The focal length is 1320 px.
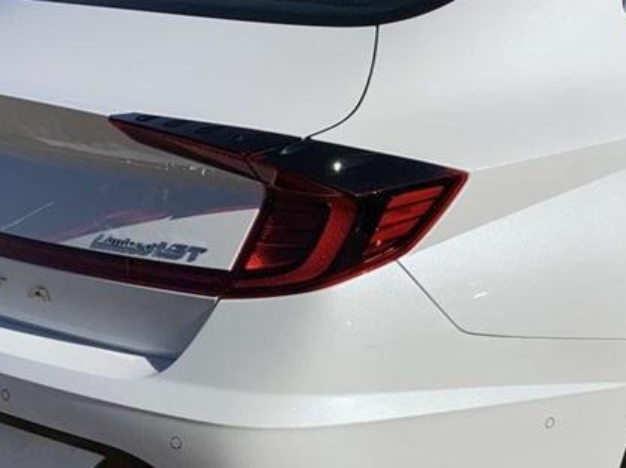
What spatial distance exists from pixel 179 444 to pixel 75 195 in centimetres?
50

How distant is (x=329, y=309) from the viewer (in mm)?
2139

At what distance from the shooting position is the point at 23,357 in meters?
2.40

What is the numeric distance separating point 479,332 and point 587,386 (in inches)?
11.4

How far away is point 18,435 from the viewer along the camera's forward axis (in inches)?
95.7

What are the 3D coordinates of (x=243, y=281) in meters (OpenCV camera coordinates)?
(-0.11, 0.08, 2.19)

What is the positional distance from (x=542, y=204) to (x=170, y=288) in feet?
2.19

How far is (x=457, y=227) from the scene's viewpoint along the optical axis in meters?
2.24

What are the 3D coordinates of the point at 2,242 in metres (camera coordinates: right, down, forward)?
(-0.56, 0.02, 2.50)

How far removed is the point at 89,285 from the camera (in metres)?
2.37

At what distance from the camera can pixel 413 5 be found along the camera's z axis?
8.50ft

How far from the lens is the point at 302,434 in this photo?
7.01 ft

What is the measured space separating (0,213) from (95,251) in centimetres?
26

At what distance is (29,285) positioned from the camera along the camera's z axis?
2456 mm

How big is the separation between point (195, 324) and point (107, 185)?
1.04ft

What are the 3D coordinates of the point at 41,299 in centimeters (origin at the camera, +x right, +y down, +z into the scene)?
(-48, 12, 244)

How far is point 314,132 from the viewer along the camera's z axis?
2.23 metres
